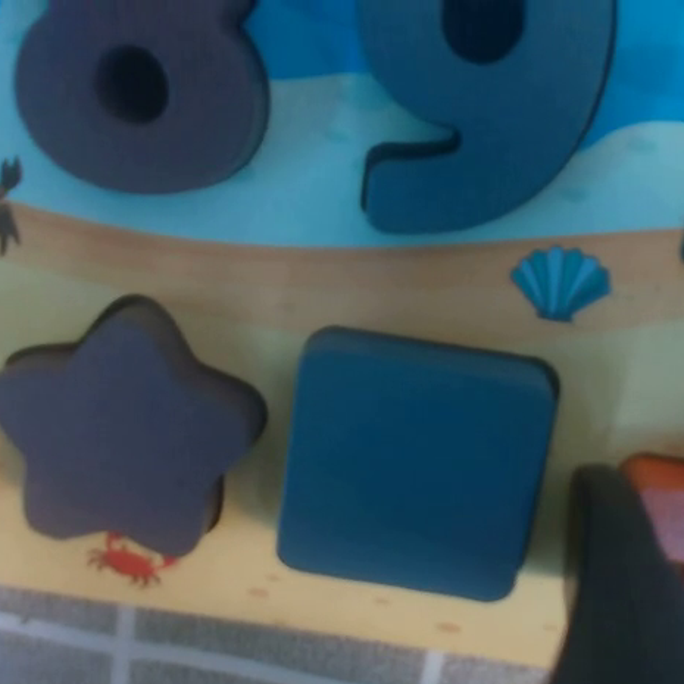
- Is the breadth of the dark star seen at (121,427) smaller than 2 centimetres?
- No.
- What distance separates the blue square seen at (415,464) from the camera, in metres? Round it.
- 0.11 metres.
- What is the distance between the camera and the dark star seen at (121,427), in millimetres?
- 115 millimetres.
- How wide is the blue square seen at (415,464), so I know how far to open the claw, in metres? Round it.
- 0.03 metres.
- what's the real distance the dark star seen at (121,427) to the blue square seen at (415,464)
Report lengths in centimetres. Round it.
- 4 centimetres.
